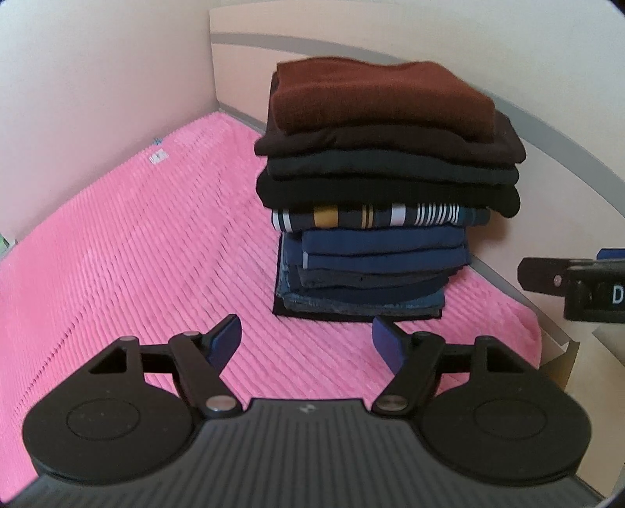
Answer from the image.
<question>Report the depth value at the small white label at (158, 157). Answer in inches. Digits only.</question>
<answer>38</answer>
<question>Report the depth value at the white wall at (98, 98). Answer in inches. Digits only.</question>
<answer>29</answer>
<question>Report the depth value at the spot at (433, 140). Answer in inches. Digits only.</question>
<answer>11</answer>
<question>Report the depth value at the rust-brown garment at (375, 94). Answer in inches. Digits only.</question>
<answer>11</answer>
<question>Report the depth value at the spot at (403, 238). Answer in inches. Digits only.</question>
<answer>16</answer>
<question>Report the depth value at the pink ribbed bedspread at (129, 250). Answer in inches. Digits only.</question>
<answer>27</answer>
